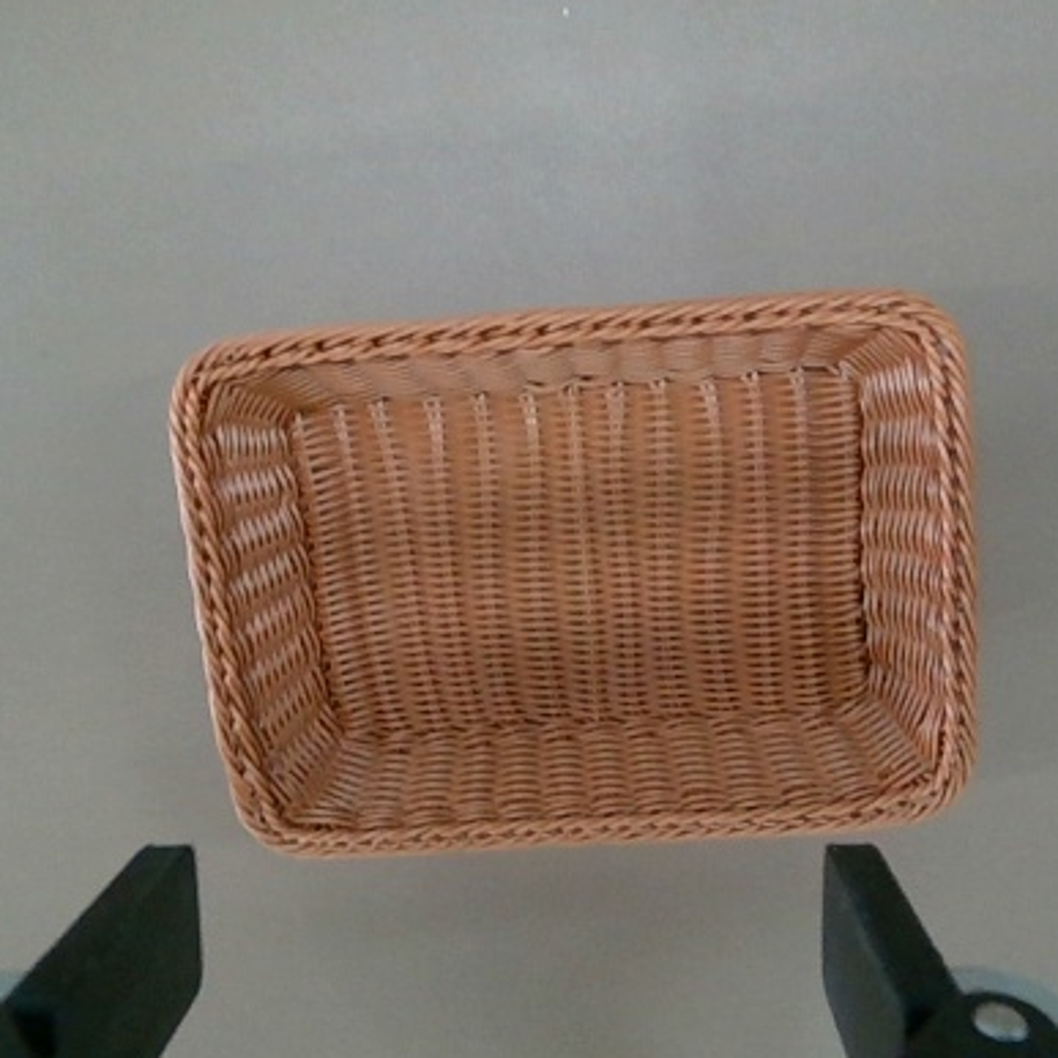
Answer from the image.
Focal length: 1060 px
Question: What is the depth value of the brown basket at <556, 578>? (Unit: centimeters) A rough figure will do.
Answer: 52

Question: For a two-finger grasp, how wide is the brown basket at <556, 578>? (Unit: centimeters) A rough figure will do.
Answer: 24

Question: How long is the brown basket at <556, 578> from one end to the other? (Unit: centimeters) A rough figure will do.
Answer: 34

